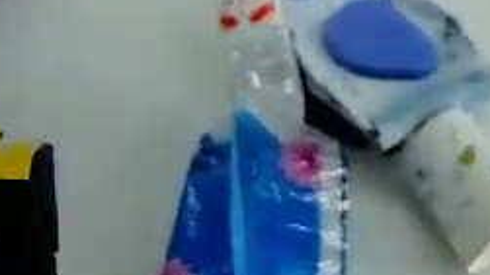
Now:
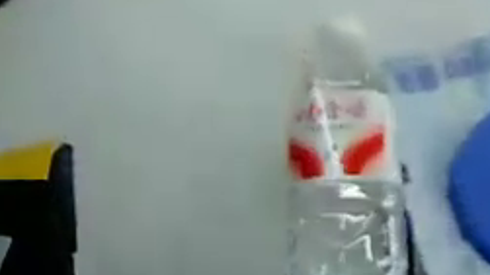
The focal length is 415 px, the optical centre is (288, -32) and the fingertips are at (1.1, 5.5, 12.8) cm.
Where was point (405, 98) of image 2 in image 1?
[291, 3]
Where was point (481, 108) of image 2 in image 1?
[343, 1]
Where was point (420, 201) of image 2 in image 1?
[305, 48]
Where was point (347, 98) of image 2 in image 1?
out of view
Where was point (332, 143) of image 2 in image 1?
[244, 10]
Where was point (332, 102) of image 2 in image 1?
out of view
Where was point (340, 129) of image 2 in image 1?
[247, 5]
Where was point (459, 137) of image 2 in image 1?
[328, 16]
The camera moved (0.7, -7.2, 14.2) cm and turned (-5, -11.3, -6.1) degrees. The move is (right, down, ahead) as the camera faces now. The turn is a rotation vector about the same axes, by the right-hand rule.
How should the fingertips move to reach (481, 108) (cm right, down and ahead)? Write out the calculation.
In image 1: (343, 1)
Lens distortion: too large to triangulate
Depth by eye ~ 21.0 cm
Right of the camera ~ 11.0 cm
Down from the camera ~ 8.0 cm
From the fingertips = (right, down, depth) - fingertips = (11.0, 8.0, 21.0) - (1.1, 5.5, 12.8) = (9.9, 2.5, 8.2) cm
If I closed now, would that point be between the fingertips? no
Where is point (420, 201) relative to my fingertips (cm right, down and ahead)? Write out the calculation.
In image 1: (305, 48)
Lens distortion: too large to triangulate
Depth by eye ~ 16.4 cm
Right of the camera ~ 6.1 cm
Down from the camera ~ 10.9 cm
From the fingertips = (right, down, depth) - fingertips = (6.1, 10.9, 16.4) - (1.1, 5.5, 12.8) = (5.0, 5.4, 3.6) cm
If I closed now, would that point be between the fingertips? no
